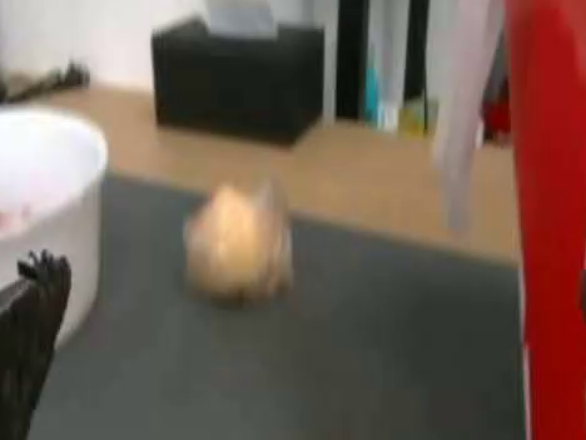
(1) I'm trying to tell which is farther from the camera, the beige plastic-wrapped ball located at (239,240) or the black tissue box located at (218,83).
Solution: Of the pair the beige plastic-wrapped ball located at (239,240) and the black tissue box located at (218,83), the one farther out is the black tissue box.
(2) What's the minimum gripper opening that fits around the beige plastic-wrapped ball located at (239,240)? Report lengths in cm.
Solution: For the beige plastic-wrapped ball located at (239,240), the width is 8.3 centimeters.
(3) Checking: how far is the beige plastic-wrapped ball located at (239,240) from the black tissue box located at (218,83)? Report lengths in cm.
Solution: The distance from the beige plastic-wrapped ball located at (239,240) to the black tissue box located at (218,83) is 35.2 centimeters.
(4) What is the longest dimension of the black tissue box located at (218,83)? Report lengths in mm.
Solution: Based on the photo, the length of the black tissue box located at (218,83) is estimated at 223 millimeters.
